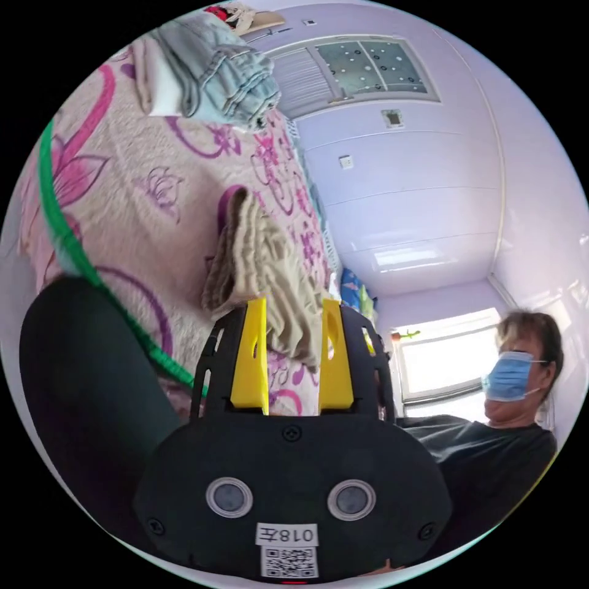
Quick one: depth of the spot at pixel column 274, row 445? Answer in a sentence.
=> Looking through the camera, the spot at pixel column 274, row 445 is about 0.04 meters away.
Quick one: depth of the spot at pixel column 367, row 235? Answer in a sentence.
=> Looking through the camera, the spot at pixel column 367, row 235 is about 1.65 meters away.
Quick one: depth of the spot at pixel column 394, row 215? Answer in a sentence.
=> Looking through the camera, the spot at pixel column 394, row 215 is about 1.44 meters away.
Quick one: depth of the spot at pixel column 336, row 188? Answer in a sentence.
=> Looking through the camera, the spot at pixel column 336, row 188 is about 1.38 meters away.
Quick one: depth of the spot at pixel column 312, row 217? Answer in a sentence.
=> Looking through the camera, the spot at pixel column 312, row 217 is about 0.91 meters away.
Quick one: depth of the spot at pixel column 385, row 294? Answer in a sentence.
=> Looking through the camera, the spot at pixel column 385, row 294 is about 2.16 meters away.
